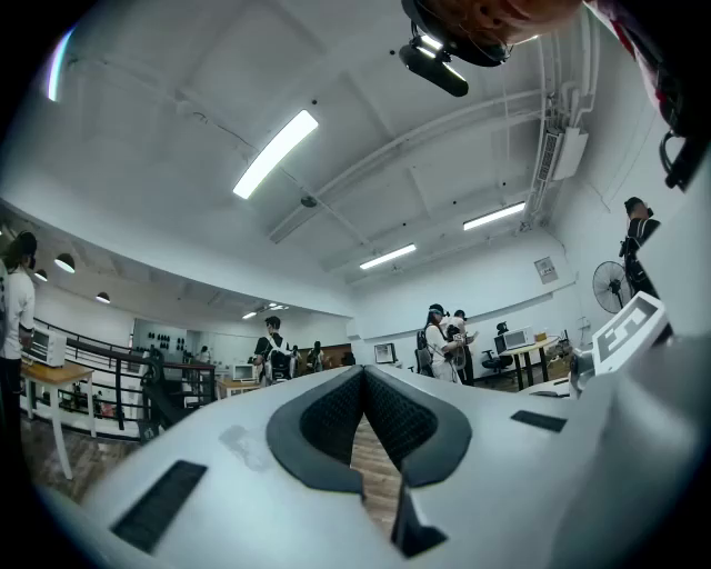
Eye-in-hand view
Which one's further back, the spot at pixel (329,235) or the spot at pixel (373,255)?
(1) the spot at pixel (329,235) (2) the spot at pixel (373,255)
(2)
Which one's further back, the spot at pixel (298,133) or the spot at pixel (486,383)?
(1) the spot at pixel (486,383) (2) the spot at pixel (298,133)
(1)
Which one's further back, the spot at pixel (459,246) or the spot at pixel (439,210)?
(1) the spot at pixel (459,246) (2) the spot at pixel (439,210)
(1)
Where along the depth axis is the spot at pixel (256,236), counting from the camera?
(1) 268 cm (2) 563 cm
(1)
